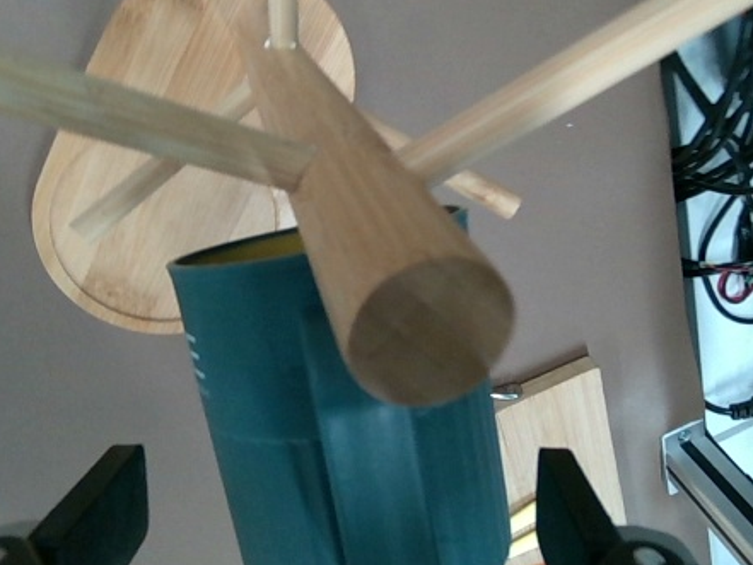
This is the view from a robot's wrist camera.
Question: After a quarter turn clockwise of the image, which of the wooden mug tree @ (x=420, y=309) or the teal cup @ (x=367, y=502) lies closer to the right edge?
Answer: the wooden mug tree

Question: Would it be a mistake to say the teal cup @ (x=367, y=502) is farther from the camera than the wooden mug tree @ (x=420, y=309)?
Answer: no

Question: After mirroring the image top-to-bottom, which would appear higher, the teal cup @ (x=367, y=502) or the wooden mug tree @ (x=420, y=309)?
Answer: the teal cup

